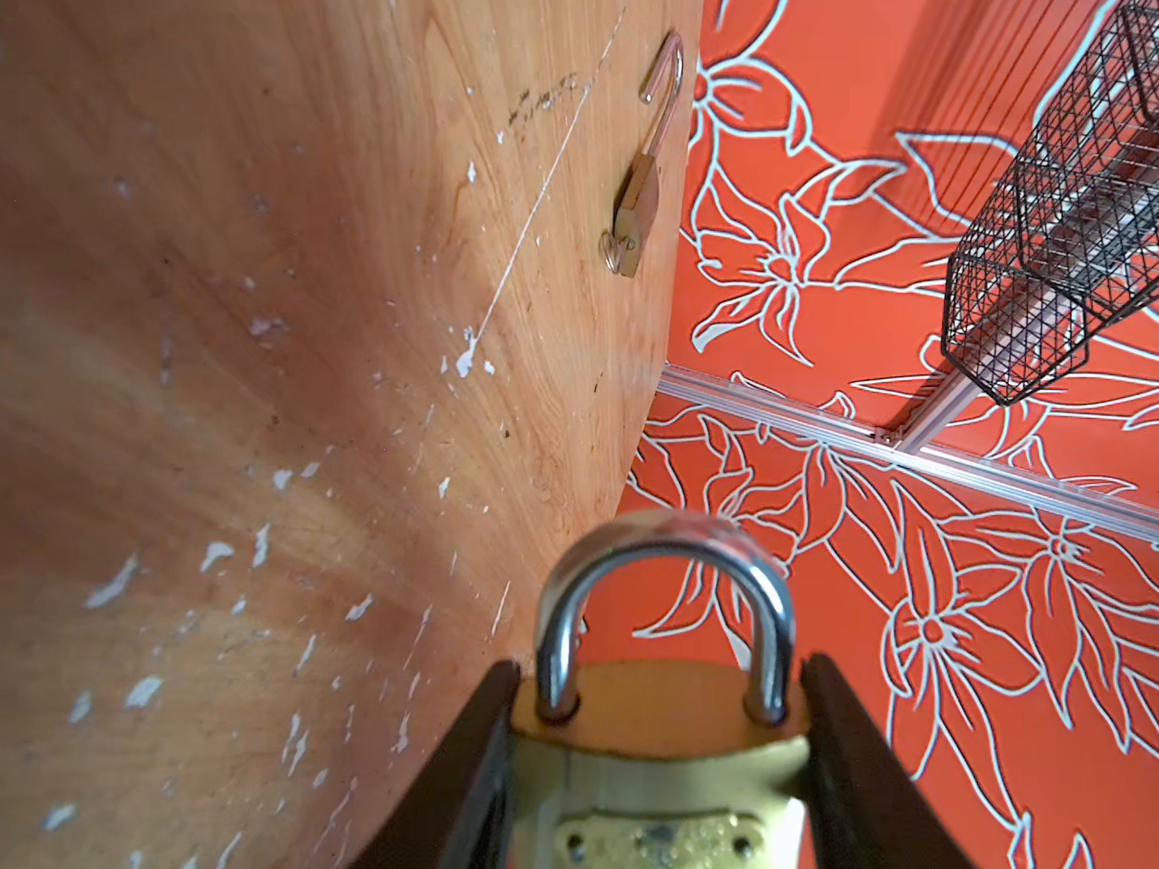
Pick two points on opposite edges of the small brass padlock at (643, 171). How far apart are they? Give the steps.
Physical size ≈ 15.8 cm
Endpoints: (615, 272), (680, 40)
Size in pixels = √((680 − 615)² + (272 − 40)²) = 241 px
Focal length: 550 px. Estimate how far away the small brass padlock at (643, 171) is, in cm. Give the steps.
Depth = focal length × physical size / size in pixels = 550 × 15.8 / 241 = 36.1 cm
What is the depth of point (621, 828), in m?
0.077
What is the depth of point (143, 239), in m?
0.078
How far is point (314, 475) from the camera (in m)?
0.126
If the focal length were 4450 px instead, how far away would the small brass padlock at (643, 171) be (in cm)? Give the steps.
Depth = focal length × physical size / size in pixels = 4450 × 15.8 / 241 = 291.7 cm
